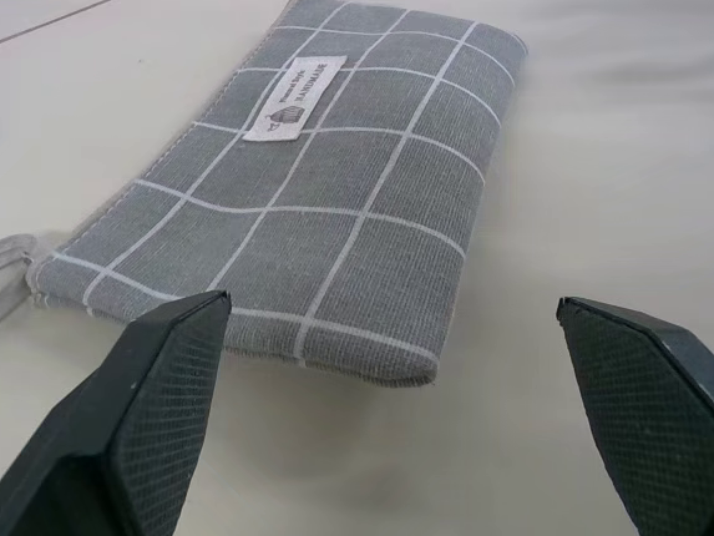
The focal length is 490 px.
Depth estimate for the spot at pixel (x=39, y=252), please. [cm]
15.9cm
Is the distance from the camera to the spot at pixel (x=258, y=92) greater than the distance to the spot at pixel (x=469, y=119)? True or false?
True
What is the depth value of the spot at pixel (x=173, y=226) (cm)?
15.7cm
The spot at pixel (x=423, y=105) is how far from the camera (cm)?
17.4cm
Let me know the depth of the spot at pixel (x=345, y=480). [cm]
11.4cm
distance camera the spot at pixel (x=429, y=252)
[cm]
13.3cm
